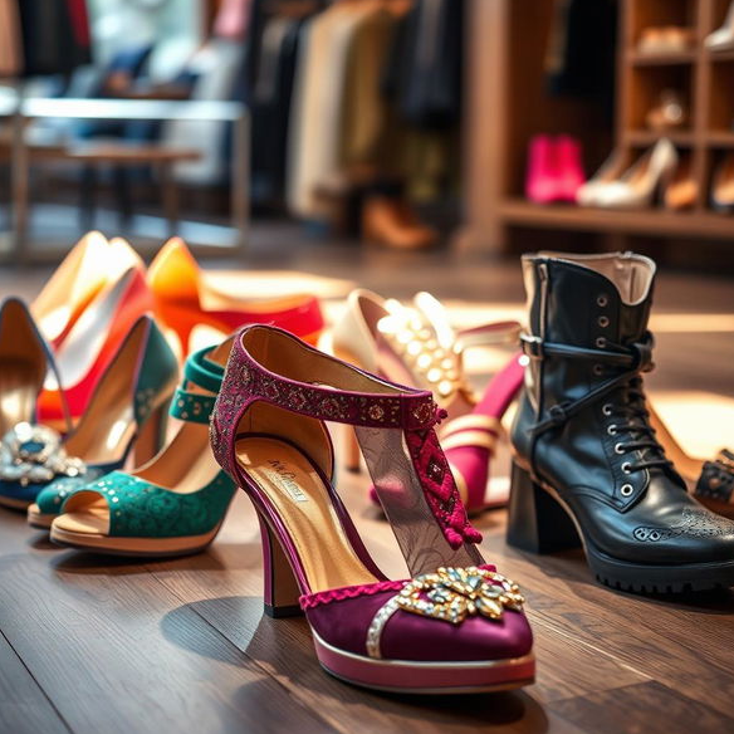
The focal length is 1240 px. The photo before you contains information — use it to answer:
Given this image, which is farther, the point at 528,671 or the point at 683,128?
the point at 683,128

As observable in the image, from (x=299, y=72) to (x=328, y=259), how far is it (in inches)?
66.3

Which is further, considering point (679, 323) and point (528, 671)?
point (679, 323)

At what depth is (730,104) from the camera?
4.27 metres

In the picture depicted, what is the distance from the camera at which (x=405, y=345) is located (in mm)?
1486

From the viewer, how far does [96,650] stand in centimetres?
101

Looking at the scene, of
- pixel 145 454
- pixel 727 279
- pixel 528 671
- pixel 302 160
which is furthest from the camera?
pixel 302 160

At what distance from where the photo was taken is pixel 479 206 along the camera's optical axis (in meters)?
5.24

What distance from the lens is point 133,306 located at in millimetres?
1779

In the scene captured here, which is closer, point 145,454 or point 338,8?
point 145,454

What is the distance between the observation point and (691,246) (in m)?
4.77

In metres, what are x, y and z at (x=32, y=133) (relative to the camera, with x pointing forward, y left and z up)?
(8.50, 2.30, 1.60)

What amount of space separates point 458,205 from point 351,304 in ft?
16.2

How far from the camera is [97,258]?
6.49 ft

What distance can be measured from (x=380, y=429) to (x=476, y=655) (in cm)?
22

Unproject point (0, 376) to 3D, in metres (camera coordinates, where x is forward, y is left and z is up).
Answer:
(1.68, 0.50, -0.01)

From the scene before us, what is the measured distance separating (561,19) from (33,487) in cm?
388

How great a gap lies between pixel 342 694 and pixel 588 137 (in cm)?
468

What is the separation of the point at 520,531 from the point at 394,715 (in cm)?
46

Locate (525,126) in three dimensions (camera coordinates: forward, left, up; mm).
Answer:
(5169, -662, 1002)

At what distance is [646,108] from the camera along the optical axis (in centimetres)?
459

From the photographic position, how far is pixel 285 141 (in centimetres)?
644

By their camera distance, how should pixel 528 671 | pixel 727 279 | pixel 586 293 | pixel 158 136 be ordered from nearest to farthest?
pixel 528 671 < pixel 586 293 < pixel 727 279 < pixel 158 136
